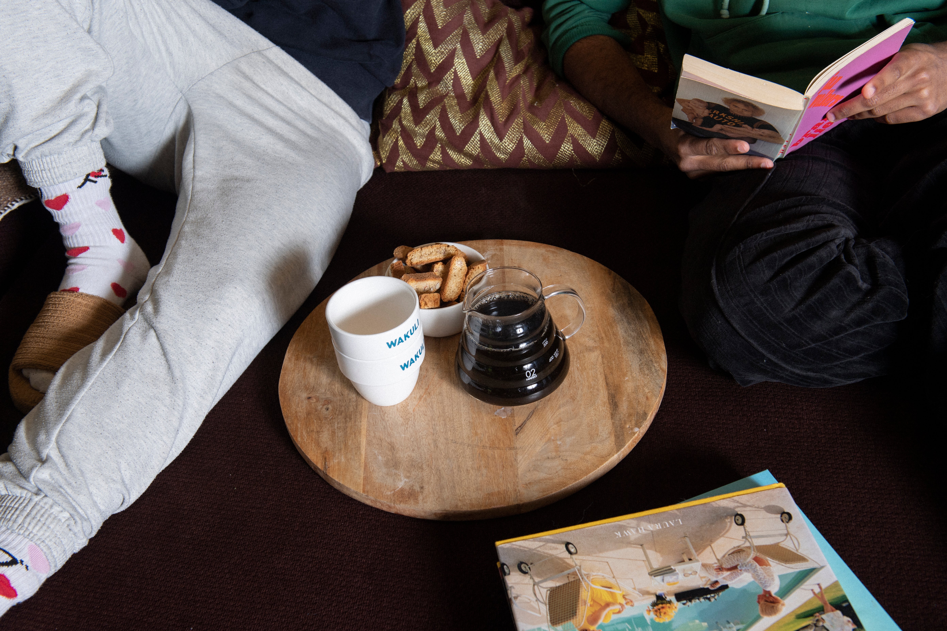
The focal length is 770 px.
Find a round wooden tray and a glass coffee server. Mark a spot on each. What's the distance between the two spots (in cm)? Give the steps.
Round wooden tray: at (470, 430), depth ≈ 72.2 cm
Glass coffee server: at (513, 338), depth ≈ 69.3 cm
Difference across the image ≈ 9.6 cm
Depth difference = 72.2 − 69.3 = 2.9 cm
Total distance = √(difference across the image² + depth difference²) = √(9.6² + 2.9²) = 10.0 cm
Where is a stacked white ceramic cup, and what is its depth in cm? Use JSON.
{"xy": [378, 337], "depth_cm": 66.1}
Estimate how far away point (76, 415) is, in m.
0.751
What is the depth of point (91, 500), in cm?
74.0
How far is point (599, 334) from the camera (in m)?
0.797
